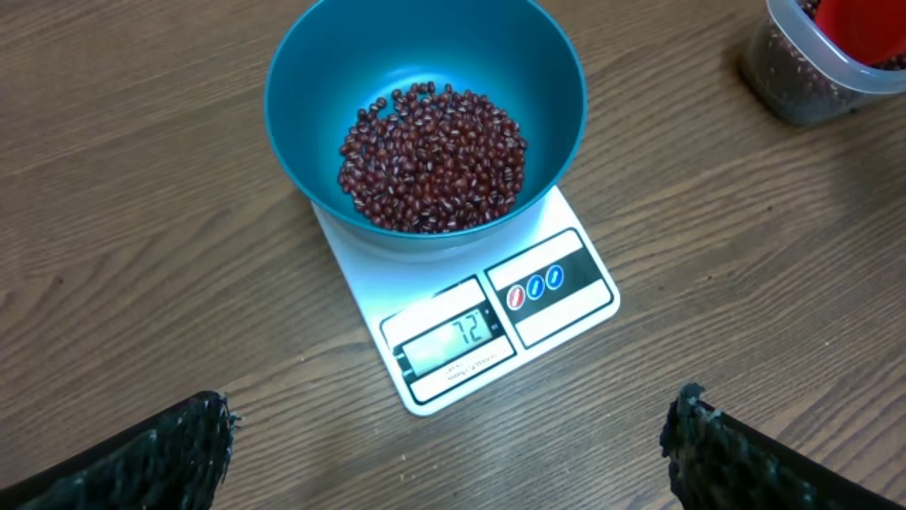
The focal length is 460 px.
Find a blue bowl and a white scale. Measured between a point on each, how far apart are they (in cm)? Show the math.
Blue bowl: at (363, 47), depth ≈ 29.0 cm
White scale: at (467, 312), depth ≈ 28.6 cm
Gap across the image ≈ 18.0 cm
Depth gap = 29.0 - 28.6 = 0.4 cm
Total distance = sqrt(gap across the image^2 + depth gap^2) = sqrt(18.0^2 + 0.4^2) = 18.0 cm
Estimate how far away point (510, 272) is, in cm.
29.3
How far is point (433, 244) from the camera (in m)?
0.23
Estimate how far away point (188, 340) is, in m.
0.29
